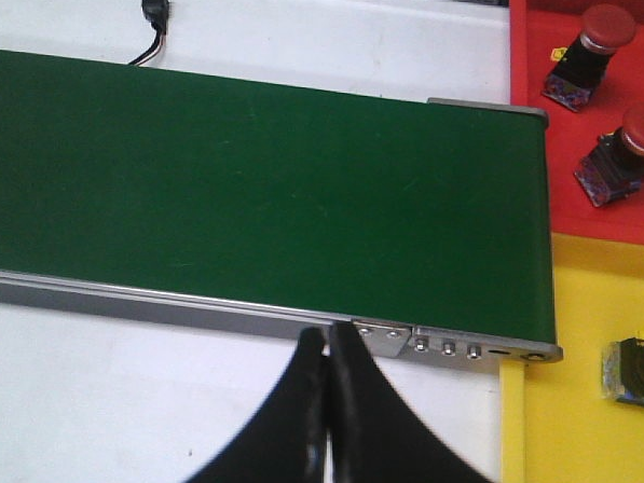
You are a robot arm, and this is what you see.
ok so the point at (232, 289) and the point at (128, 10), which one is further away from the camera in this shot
the point at (128, 10)
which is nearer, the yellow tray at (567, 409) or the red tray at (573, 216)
the yellow tray
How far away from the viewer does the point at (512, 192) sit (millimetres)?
318 millimetres
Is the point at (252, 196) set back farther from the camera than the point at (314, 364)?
yes
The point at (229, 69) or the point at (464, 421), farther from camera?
the point at (229, 69)
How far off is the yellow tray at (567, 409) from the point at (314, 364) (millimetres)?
296 millimetres
